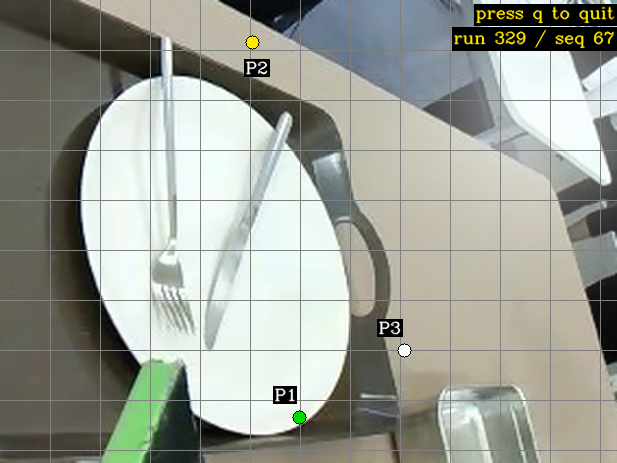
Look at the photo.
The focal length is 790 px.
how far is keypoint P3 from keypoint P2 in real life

31.0 centimetres

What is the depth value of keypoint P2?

68.8 centimetres

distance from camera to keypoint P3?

72.1 centimetres

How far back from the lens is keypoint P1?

53.7 centimetres

